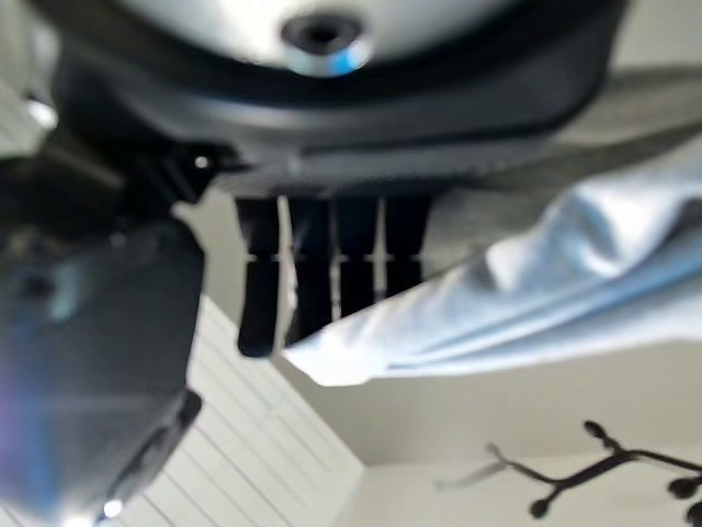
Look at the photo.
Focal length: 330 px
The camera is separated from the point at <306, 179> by 7.4 cm.
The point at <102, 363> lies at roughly 5.6 cm from the camera.
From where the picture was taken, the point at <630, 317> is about 6.0 cm away.
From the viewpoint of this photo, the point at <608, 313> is 6.2 cm away.
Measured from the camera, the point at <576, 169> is 6.7 cm away.
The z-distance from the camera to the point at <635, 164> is 5.9 cm.
